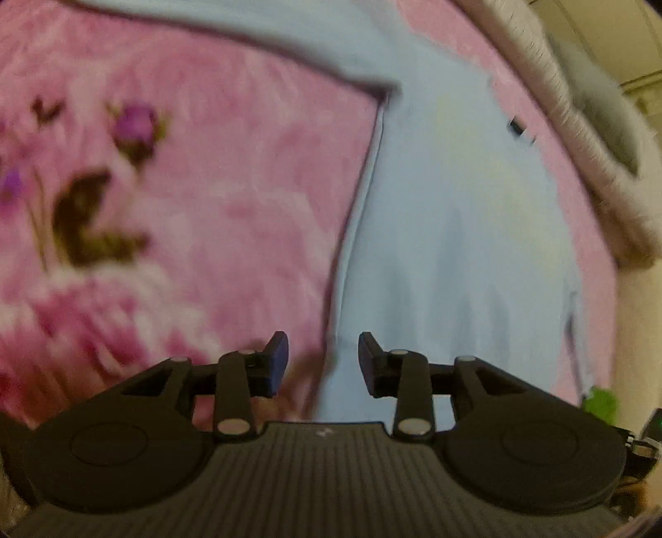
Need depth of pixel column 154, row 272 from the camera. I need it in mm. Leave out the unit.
159

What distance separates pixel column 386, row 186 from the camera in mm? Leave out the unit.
249

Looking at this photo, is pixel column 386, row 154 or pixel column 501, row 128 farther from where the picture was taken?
pixel column 501, row 128

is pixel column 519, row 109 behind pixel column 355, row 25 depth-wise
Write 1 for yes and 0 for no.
1

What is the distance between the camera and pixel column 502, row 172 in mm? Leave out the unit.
395

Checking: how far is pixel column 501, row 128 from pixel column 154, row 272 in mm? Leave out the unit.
527

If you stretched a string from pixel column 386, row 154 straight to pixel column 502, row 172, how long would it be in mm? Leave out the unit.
257

